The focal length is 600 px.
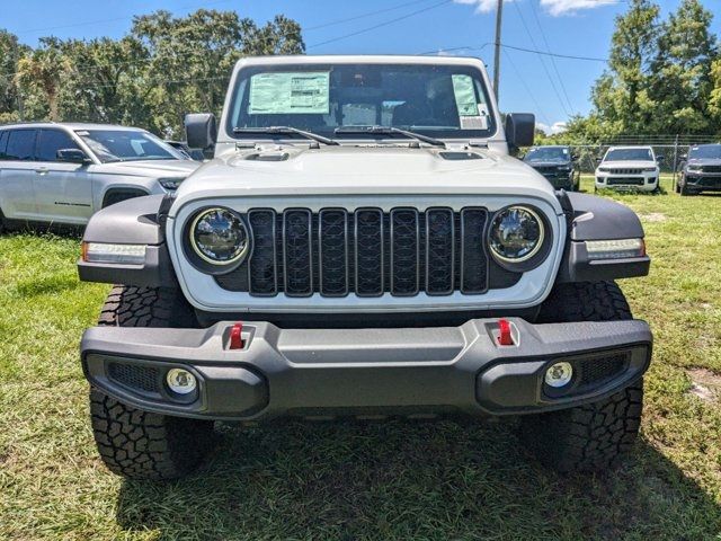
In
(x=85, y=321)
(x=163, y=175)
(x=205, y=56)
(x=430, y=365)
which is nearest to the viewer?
(x=430, y=365)

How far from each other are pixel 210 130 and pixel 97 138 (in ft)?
16.9

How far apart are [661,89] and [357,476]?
41022 mm

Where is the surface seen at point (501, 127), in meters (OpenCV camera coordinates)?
(0.80, -0.81, 3.37)

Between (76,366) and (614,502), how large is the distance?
3.05 meters

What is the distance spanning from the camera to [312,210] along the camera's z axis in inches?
80.8

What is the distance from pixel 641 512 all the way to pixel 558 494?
0.31 meters

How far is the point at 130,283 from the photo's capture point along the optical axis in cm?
212

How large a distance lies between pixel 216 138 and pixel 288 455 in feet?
5.85

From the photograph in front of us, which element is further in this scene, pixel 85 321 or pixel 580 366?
pixel 85 321

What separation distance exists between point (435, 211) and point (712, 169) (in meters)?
15.9

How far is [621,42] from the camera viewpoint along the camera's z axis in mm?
39312

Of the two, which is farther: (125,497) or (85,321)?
(85,321)

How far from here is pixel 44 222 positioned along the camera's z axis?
780cm

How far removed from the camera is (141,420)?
90.1 inches

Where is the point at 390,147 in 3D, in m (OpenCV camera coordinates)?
(0.15, -0.62, 3.02)

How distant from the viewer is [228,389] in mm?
1846

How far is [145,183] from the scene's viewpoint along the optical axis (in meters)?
6.90

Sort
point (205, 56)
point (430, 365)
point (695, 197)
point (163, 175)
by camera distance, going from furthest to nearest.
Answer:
point (205, 56) > point (695, 197) > point (163, 175) > point (430, 365)

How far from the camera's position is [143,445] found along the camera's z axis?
91.5 inches

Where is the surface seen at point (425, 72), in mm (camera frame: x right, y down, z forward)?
(377, -1152, 3473)

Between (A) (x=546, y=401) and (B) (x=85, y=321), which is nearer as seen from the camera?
(A) (x=546, y=401)

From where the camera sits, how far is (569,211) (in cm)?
221
